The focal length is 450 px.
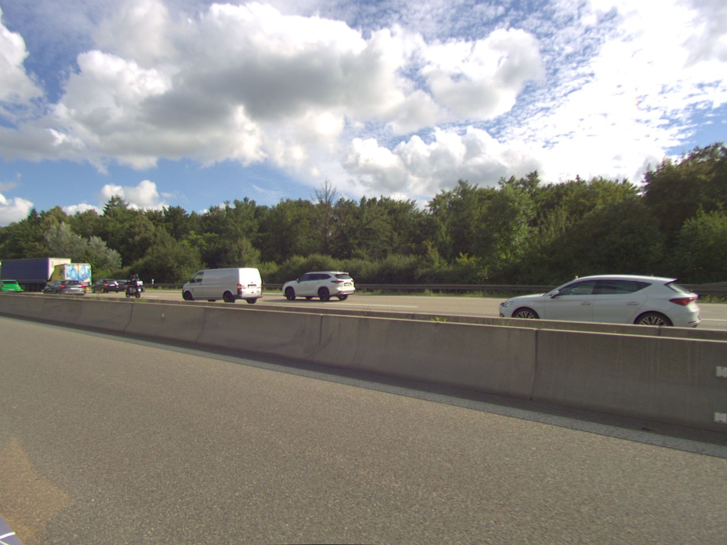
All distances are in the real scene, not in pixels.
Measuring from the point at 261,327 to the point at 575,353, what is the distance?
215 inches

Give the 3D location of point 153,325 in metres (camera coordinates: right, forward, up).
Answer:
(-5.27, 11.01, -1.30)

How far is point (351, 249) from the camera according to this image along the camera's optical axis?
6442cm

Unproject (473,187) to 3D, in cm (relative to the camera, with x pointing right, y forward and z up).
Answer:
(1591, 6750, 1200)

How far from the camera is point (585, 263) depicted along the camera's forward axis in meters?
34.4

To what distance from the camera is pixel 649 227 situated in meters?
30.3

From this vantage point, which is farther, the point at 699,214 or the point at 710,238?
the point at 699,214

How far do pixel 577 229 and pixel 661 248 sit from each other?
17.6 feet

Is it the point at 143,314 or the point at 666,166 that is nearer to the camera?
the point at 143,314

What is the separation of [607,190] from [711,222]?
135ft

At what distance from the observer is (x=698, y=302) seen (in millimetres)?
9953

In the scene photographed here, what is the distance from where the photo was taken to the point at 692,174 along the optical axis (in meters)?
31.0

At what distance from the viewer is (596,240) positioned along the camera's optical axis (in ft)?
110

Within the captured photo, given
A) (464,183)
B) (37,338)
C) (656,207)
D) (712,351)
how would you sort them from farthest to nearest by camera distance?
1. (464,183)
2. (656,207)
3. (37,338)
4. (712,351)

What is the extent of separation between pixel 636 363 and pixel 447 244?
57016 mm

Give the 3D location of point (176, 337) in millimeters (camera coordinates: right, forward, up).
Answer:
(-4271, 10083, -1438)

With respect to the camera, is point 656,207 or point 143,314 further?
point 656,207

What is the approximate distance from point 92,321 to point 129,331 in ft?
8.68

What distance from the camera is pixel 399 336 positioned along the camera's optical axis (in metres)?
6.69

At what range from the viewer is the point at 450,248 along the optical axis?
62042 mm

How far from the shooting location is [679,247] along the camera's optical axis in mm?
29553

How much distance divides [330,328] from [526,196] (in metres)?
32.7

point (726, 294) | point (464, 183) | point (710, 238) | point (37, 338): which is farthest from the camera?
point (464, 183)
